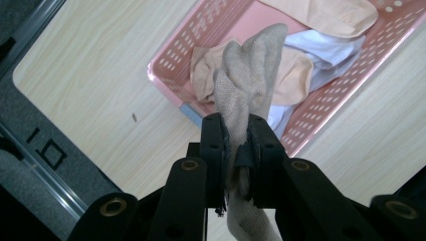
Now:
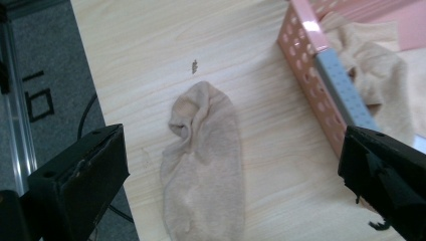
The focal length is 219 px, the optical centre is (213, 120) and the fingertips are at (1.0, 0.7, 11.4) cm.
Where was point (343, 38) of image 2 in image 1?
[207, 64]
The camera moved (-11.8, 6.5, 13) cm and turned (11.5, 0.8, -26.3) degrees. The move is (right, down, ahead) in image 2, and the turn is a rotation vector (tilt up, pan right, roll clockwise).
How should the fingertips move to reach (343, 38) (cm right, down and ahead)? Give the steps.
Match in image 1: (207, 64)
Lens distortion: small
With the camera's turn undone = (207, 64) rotated by (-11.5, -0.8, 26.3) degrees = (219, 110)
Disparity in x = 219 - 343 = -124 px
Pixels from centre = 219 - 213 = 6 px
Depth = (focal length · move right - pixels from centre · move ahead) / disparity = (219 · (-11.8) - 6 · 13) / (-124) = (-2584.2 - 78) / (-124) = -2662.2 / (-124) = 21.5 cm
Right of the camera ≈ 12.9 cm
Down from the camera ≈ -8.2 cm
From the fingertips = (right, down, depth) - fingertips = (12.9, -8.2, 21.5) - (1.0, 0.7, 11.4) = (11.9, -8.9, 10.1) cm
Between the fingers? no
